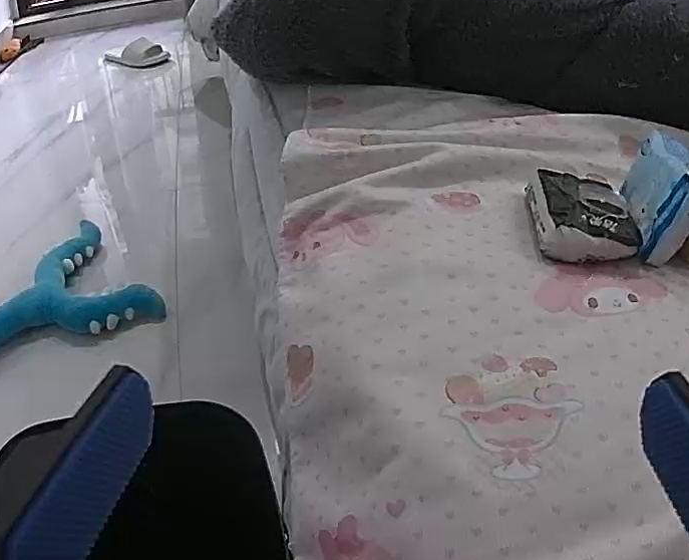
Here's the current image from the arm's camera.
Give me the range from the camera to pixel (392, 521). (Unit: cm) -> 23.5
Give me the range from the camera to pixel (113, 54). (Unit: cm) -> 181.3
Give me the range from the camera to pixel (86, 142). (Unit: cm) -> 137.0
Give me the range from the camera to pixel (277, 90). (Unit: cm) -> 54.6
